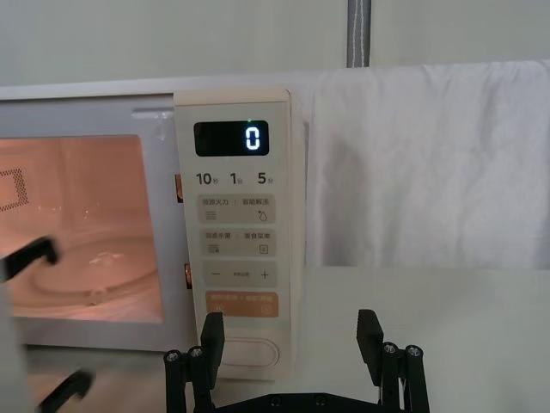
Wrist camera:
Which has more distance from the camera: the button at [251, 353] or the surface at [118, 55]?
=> surface at [118, 55]
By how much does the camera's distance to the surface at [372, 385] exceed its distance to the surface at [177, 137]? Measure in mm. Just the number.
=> 63
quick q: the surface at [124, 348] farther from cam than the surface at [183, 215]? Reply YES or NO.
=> YES
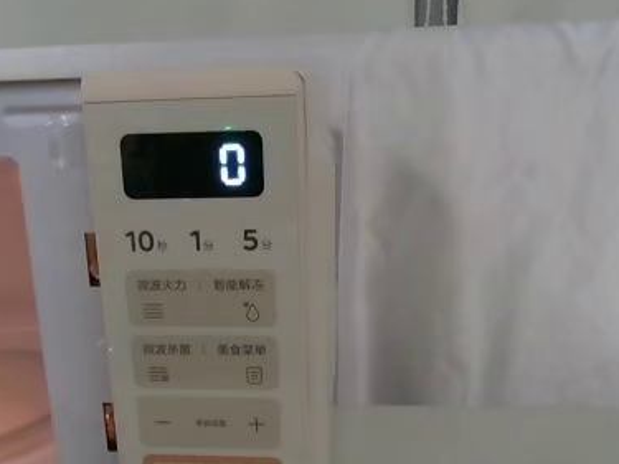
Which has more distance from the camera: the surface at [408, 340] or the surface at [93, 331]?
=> surface at [408, 340]
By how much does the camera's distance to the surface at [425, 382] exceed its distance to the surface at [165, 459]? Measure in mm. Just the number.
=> 350
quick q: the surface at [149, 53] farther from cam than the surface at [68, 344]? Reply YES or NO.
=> YES
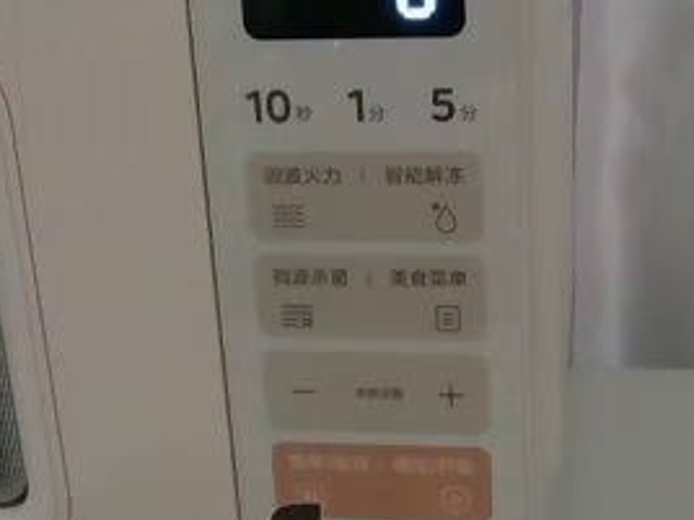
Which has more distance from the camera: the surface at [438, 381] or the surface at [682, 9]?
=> surface at [682, 9]
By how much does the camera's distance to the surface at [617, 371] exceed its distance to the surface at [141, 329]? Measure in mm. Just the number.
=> 238
